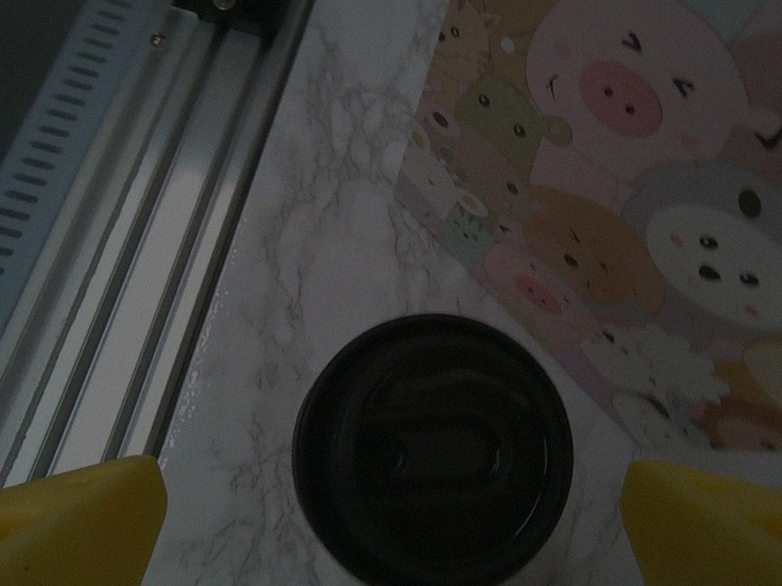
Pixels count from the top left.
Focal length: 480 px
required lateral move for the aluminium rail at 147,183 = Left.
